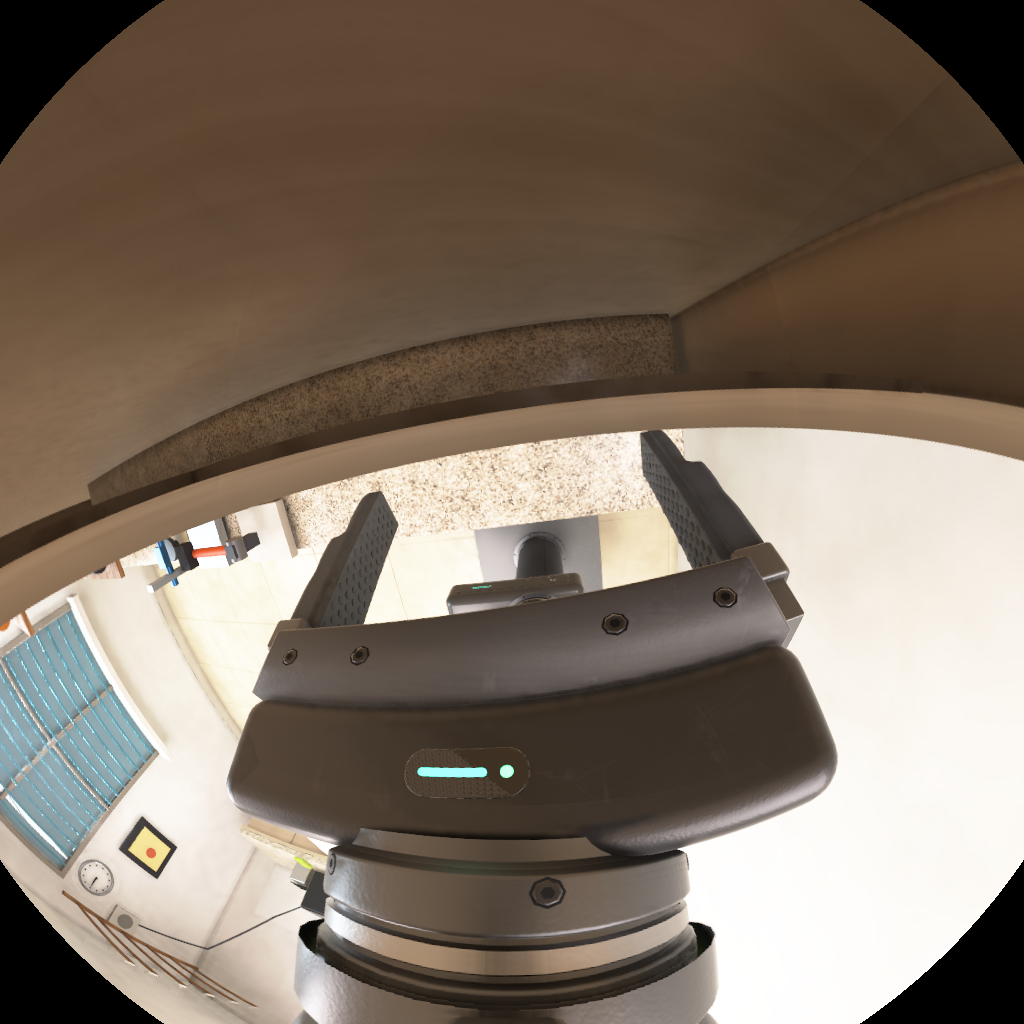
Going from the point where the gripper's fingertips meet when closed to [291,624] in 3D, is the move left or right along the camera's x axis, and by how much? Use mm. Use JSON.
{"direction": "left", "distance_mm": 64}

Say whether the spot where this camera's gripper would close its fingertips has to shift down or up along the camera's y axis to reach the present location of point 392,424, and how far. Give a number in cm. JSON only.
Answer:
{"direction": "up", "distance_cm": 2.6}

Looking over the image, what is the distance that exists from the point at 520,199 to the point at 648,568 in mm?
1716

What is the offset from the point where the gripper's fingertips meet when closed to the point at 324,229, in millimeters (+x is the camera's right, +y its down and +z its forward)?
(-116, -163, 10)

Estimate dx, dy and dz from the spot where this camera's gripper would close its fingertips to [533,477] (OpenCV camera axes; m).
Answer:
(0.040, -0.049, 0.519)

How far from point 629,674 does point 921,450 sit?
65.9cm

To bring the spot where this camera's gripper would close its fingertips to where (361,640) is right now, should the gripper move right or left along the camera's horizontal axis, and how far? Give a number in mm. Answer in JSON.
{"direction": "left", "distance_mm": 31}

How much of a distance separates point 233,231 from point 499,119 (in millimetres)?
154

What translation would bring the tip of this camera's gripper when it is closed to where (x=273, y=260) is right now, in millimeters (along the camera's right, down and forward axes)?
(-162, -159, 24)

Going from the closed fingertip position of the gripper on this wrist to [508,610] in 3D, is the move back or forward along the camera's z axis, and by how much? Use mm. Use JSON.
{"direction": "back", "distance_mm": 85}

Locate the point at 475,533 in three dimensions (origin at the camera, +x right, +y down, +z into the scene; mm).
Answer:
(-135, 80, 1379)

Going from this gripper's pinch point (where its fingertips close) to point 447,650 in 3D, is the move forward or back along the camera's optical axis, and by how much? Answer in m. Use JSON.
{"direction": "back", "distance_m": 0.089}

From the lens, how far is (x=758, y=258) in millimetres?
265

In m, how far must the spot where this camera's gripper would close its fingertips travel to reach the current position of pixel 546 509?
0.539

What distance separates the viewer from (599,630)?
2.39 inches

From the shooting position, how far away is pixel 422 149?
0.114 meters

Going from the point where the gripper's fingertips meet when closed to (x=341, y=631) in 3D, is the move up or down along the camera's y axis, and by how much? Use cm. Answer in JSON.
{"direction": "down", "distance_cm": 4.0}

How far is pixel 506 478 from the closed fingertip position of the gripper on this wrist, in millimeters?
525

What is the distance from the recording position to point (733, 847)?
821 millimetres

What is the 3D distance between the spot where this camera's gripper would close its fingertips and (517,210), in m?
0.195
